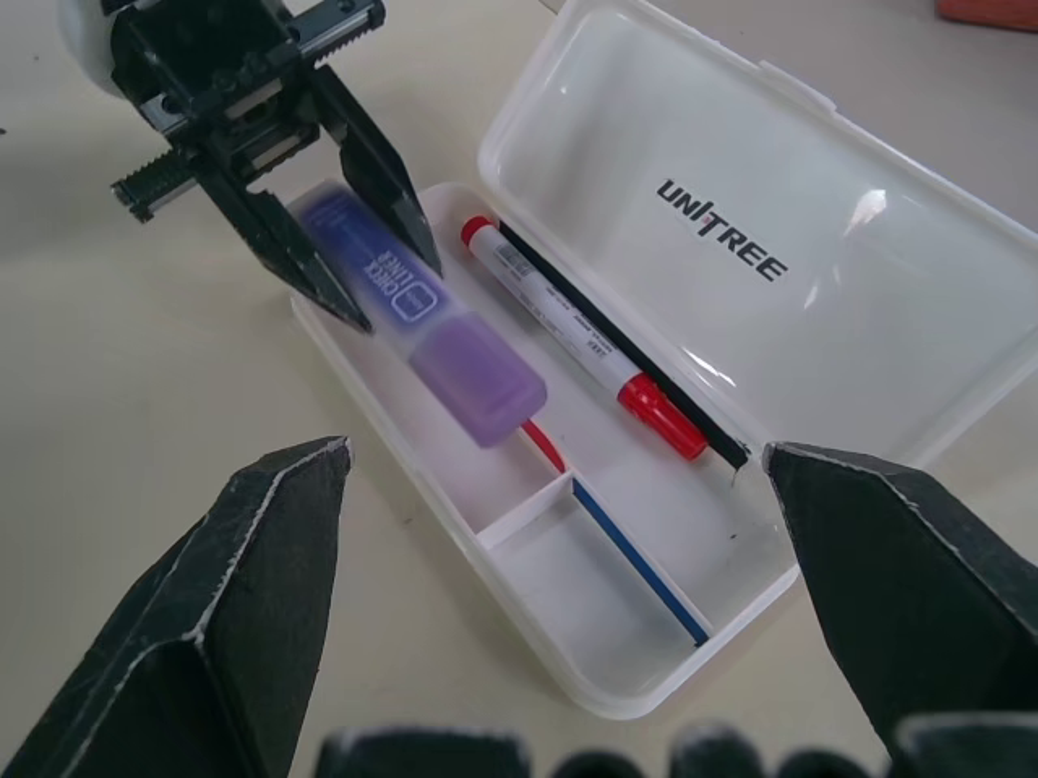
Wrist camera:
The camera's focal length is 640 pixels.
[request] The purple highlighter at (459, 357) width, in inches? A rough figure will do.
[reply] 1
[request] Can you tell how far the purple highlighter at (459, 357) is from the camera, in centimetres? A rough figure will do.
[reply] 19
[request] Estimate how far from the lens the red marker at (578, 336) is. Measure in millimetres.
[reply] 231
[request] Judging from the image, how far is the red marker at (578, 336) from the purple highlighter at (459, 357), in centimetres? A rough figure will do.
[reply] 6
